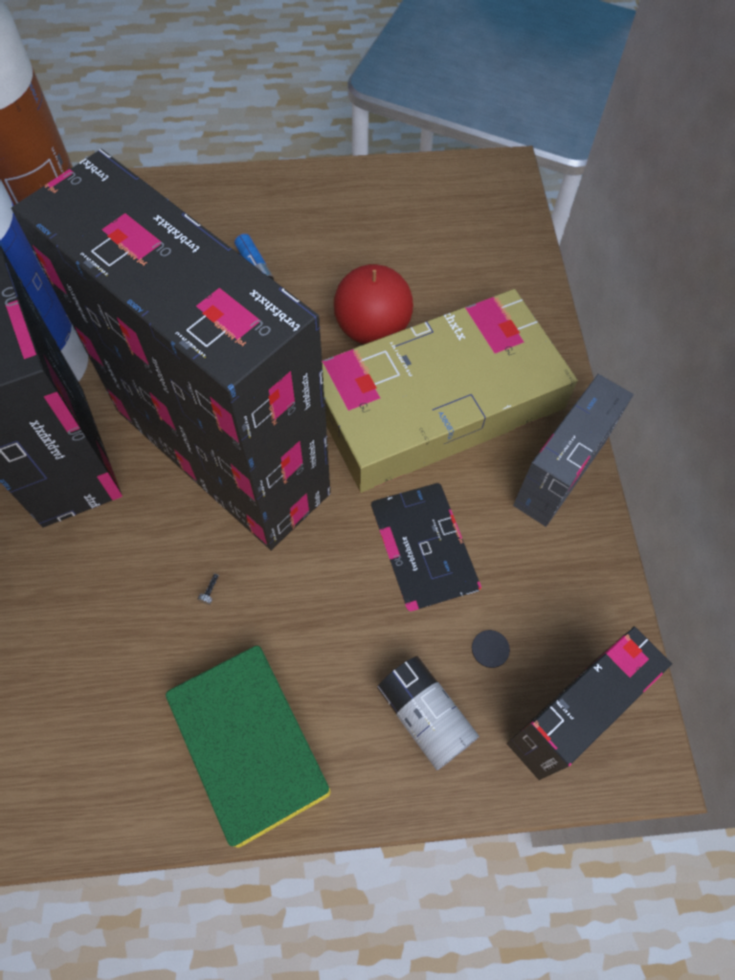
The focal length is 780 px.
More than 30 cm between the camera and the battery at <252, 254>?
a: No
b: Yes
b
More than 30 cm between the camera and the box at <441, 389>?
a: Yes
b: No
a
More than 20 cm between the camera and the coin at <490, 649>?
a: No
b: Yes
b
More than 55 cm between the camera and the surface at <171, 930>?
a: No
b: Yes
b
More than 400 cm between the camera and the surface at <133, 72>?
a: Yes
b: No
b
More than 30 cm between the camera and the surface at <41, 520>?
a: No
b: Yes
b
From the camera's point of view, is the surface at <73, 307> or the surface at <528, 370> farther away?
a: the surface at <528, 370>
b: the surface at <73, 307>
a
